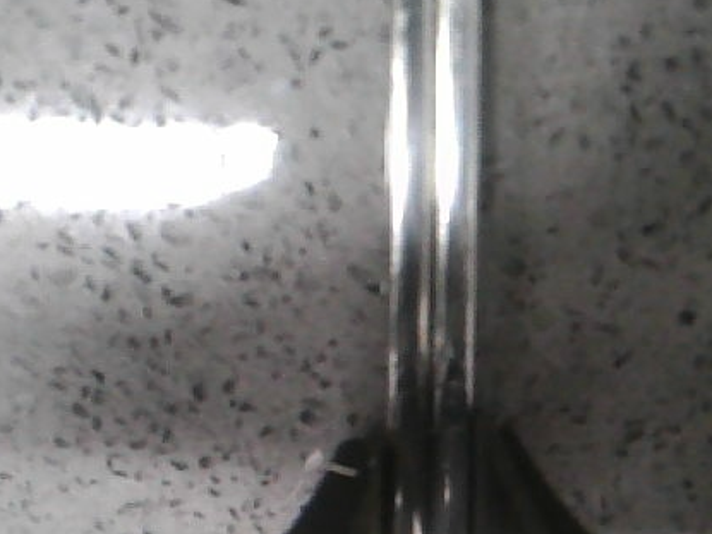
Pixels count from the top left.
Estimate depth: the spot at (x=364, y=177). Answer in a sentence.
That's 10.9 cm.
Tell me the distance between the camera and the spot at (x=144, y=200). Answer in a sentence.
The spot at (x=144, y=200) sits about 11.0 cm away.
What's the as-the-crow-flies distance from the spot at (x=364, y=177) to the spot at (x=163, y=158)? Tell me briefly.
About 2.5 cm.
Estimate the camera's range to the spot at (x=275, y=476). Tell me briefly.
12.4 cm from the camera.
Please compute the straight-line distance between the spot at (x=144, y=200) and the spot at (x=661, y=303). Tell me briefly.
Somewhere around 7.0 cm.
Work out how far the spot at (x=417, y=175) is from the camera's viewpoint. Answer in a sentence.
It's about 10.8 cm away.
